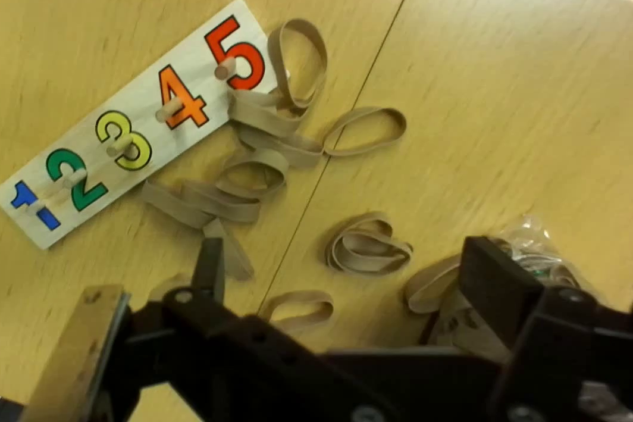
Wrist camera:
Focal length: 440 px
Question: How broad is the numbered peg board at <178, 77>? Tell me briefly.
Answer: Best guess: 5.2 cm.

